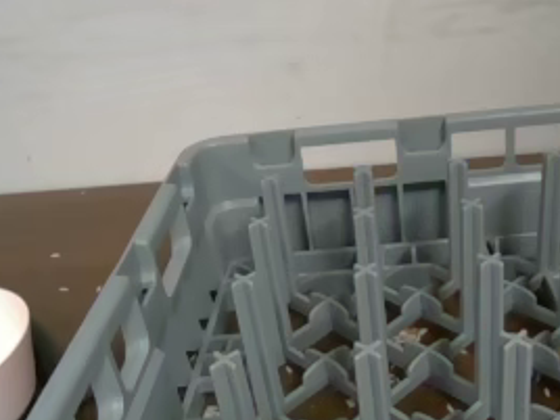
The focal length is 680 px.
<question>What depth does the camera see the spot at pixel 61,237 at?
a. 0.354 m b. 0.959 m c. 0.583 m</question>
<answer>c.</answer>
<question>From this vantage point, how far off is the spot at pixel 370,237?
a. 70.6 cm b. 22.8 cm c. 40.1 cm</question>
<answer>c.</answer>
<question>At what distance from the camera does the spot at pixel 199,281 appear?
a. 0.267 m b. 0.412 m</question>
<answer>b.</answer>
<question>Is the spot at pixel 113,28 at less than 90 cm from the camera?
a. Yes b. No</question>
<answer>a.</answer>
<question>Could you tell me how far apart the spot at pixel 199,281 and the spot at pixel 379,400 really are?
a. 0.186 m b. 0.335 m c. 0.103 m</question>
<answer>a.</answer>
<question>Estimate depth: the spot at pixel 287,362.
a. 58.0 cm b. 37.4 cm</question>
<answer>b.</answer>
